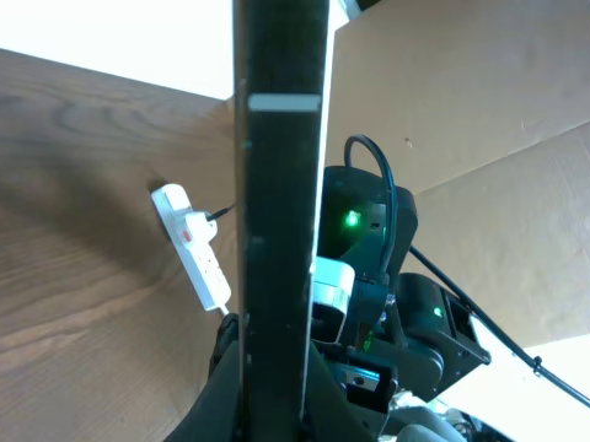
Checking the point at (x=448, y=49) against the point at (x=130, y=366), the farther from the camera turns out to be the point at (x=448, y=49).
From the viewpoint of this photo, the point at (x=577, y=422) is 29 cm away.
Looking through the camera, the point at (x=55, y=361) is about 37 cm away.
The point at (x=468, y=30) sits 84 cm from the camera.
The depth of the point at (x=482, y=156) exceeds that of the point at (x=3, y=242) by 49 cm.
